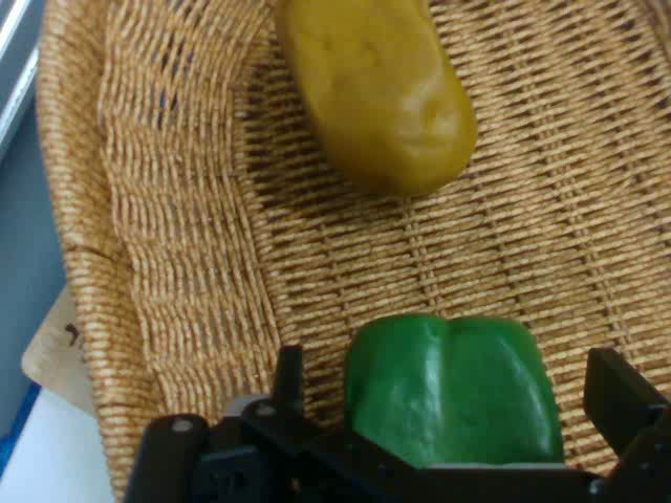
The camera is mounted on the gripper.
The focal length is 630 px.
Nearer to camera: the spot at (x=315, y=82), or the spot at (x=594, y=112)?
the spot at (x=315, y=82)
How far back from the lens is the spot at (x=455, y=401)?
approx. 17 cm
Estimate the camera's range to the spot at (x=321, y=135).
approx. 20 cm
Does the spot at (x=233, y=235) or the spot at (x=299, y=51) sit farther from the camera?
the spot at (x=233, y=235)
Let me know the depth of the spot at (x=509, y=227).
approx. 23 cm
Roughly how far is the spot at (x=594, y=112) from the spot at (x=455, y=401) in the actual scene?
approx. 13 cm
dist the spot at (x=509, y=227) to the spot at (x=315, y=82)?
approx. 9 cm
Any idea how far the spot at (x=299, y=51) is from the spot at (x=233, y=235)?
approx. 7 cm
